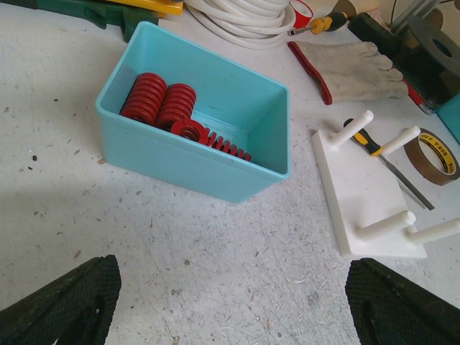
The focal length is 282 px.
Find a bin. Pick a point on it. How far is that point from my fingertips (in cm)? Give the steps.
Where the fingertips would meet: at (236, 274), depth ≈ 9.5 cm
Bin: at (187, 164), depth ≈ 21.1 cm
Ahead = object depth - fingertip depth = 21.1 - 9.5 = 11.6 cm
Right of the fingertips ≈ -3.6 cm
Down from the fingertips ≈ -4.2 cm
Distance = √(ahead² + right² + down²) = √(11.6² + (-3.6)² + (-4.2)²) = 12.9 cm
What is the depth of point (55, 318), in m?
0.06
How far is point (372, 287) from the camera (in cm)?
7.8
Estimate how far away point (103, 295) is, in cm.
8.4
